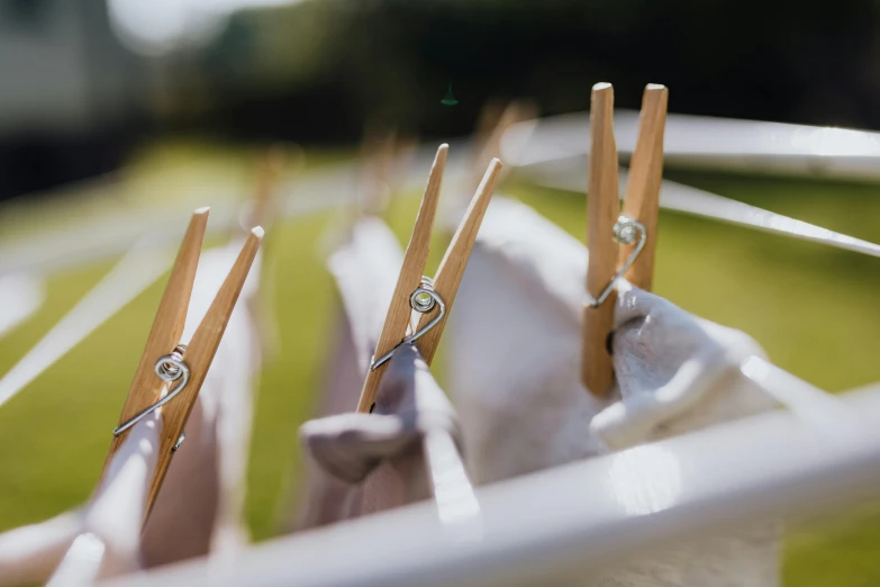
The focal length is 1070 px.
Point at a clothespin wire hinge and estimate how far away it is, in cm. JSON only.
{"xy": [169, 375], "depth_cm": 22.7}
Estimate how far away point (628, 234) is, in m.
0.253
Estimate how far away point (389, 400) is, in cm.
22.8
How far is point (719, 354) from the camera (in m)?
0.223
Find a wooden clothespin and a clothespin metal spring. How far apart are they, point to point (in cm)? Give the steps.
Wooden clothespin: at (619, 225), depth ~ 25.2 cm
Clothespin metal spring: at (420, 306), depth ~ 23.1 cm
Gap across the image ~ 5.0 cm
Depth gap = 25.2 - 23.1 = 2.1 cm
Total distance = sqrt(gap across the image**2 + depth gap**2) = sqrt(5.0**2 + 2.1**2) = 5.4 cm
